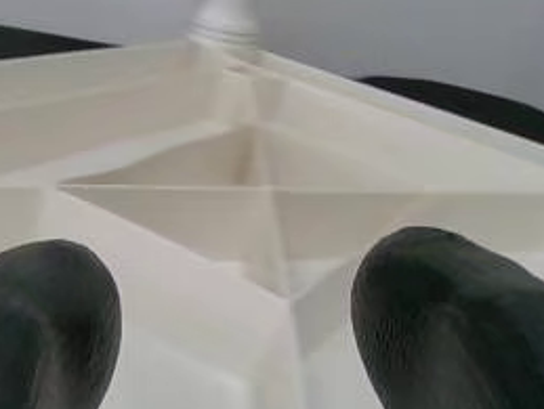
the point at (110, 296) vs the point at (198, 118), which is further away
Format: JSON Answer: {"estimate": "point at (198, 118)"}
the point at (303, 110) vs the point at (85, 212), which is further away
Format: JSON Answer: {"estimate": "point at (303, 110)"}
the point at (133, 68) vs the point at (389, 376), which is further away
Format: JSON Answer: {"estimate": "point at (133, 68)"}
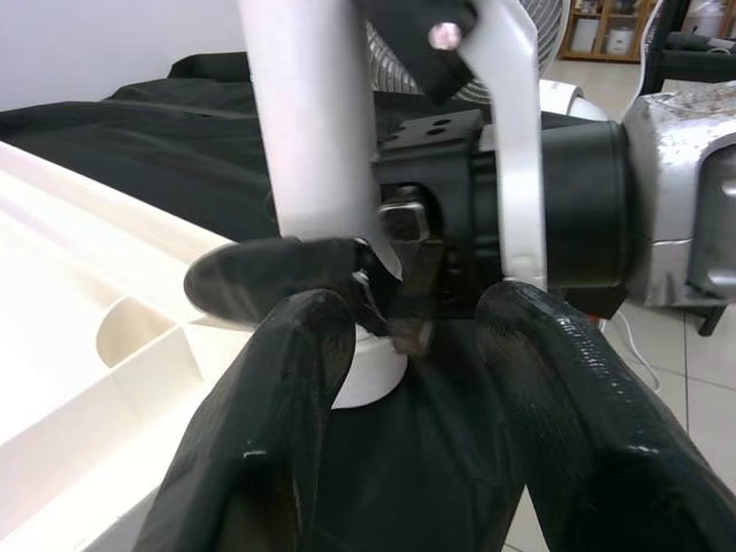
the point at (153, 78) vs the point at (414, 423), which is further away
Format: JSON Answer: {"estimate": "point at (153, 78)"}
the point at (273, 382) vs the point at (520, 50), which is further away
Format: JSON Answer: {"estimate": "point at (520, 50)"}
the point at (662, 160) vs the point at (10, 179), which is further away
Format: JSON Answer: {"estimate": "point at (10, 179)"}
